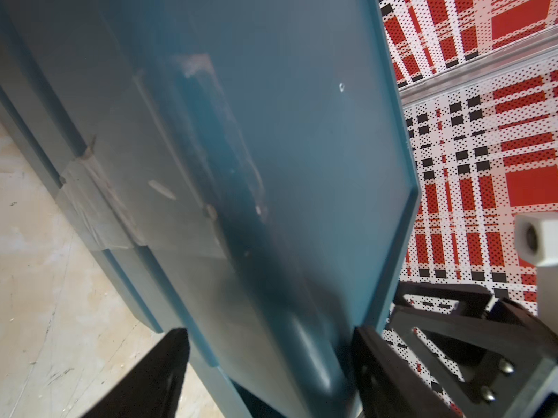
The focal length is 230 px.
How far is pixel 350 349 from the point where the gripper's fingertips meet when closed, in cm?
3.6

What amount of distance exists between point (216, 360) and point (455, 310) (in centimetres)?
20.4

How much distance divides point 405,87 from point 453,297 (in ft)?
1.867

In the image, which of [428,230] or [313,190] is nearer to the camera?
[313,190]

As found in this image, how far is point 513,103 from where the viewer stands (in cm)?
51.9

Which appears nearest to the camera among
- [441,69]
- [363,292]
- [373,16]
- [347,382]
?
[347,382]

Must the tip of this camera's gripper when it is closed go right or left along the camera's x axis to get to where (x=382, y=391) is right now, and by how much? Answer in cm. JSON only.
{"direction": "right", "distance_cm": 3.7}

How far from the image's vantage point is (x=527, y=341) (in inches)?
5.85

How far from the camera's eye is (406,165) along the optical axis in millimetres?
205

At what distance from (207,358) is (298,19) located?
154mm

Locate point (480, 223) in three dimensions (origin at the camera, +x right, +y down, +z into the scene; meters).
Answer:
(0.446, 0.030, 0.548)

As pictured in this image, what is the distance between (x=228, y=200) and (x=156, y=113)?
26mm

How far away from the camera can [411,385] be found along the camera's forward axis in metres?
0.065

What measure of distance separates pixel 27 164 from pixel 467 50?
0.732 metres

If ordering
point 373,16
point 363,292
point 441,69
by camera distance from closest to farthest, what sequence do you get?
1. point 363,292
2. point 373,16
3. point 441,69

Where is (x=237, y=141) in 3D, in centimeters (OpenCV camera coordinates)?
(-1.1, -1.7, 6.1)

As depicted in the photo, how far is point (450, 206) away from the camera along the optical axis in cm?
58.5

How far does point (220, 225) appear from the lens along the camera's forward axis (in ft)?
0.205

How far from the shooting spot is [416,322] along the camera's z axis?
172 millimetres

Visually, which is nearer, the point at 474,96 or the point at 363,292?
the point at 363,292

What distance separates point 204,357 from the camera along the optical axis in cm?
12.3

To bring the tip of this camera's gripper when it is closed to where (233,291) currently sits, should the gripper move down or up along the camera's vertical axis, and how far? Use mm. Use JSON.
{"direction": "up", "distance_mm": 25}

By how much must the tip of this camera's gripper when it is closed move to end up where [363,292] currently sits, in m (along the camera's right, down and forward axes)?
(0.050, -0.009, 0.031)

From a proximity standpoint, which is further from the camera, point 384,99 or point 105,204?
point 384,99

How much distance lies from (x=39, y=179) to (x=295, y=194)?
22.9 centimetres

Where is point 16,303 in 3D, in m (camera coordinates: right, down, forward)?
(-0.204, 0.069, 0.169)

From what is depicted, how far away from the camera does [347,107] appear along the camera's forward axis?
0.405 ft
